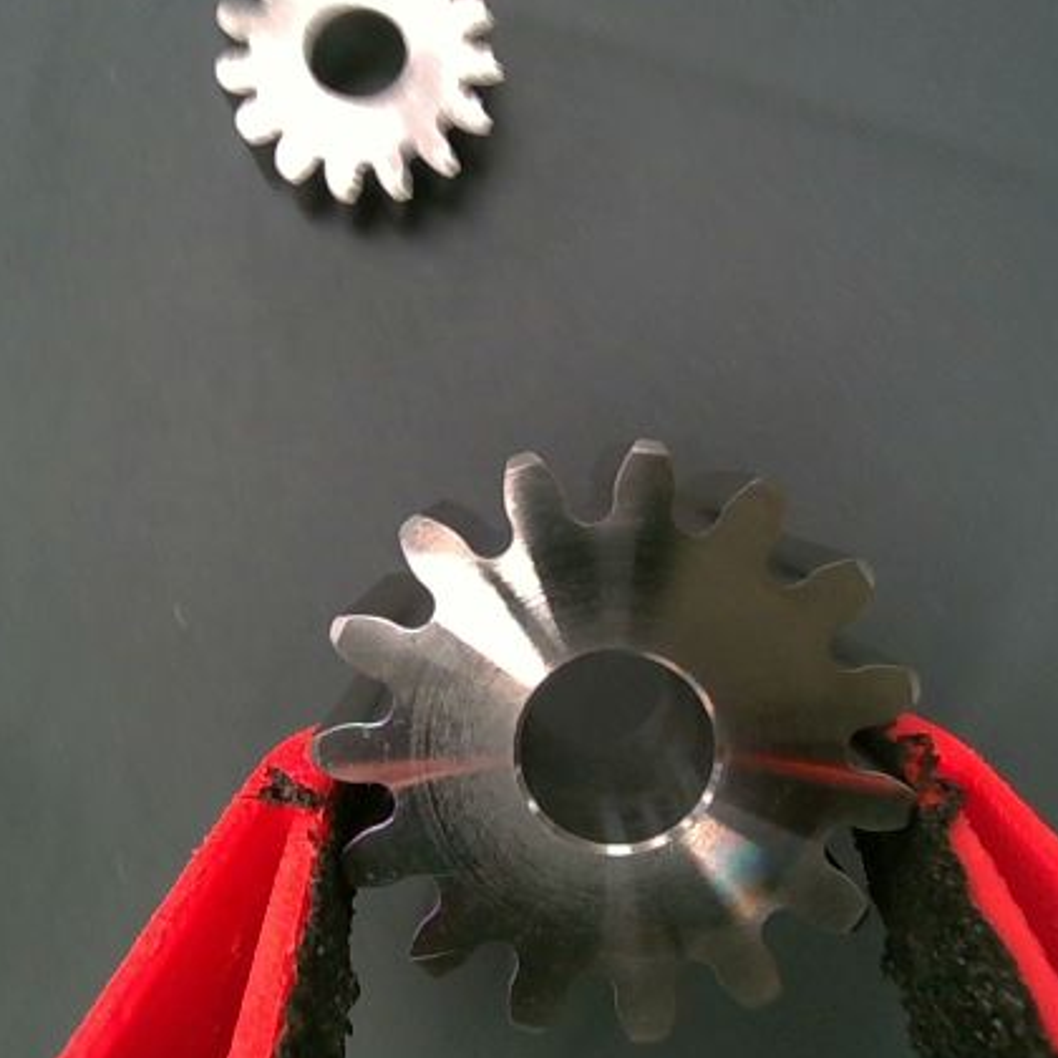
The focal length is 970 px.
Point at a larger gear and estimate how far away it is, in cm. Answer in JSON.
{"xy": [628, 583], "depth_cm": 7.7}
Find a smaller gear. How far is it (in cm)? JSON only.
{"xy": [358, 61], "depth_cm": 15.9}
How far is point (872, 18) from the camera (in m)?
0.172
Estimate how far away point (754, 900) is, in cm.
7.7
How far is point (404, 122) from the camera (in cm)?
15.1
